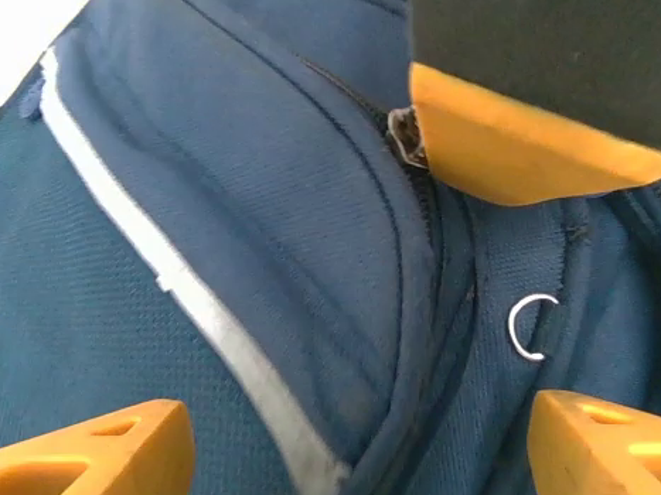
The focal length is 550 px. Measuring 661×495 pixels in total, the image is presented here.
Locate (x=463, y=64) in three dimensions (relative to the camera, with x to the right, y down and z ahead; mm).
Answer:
(16, -22, 65)

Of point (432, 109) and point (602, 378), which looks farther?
point (602, 378)

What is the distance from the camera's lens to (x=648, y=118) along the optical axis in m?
0.062

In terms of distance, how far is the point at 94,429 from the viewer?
0.082 metres

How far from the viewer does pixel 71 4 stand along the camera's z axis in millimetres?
472

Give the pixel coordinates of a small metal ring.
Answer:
(534, 327)

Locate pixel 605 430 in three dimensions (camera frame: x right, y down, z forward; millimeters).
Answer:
(37, 25, 74)

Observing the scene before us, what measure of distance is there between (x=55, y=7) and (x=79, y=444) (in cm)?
51.8

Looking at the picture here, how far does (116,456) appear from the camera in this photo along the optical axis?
0.074 meters

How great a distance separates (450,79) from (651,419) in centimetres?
5.5

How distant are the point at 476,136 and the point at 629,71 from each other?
2.2 centimetres

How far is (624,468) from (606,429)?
0.010 m

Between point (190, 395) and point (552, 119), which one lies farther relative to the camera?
point (190, 395)

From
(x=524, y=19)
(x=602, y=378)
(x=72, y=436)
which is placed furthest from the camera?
(x=602, y=378)

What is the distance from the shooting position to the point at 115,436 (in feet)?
0.264

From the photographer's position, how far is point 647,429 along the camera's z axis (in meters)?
0.074

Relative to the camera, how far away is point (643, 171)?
2.67 inches

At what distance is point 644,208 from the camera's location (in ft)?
0.397
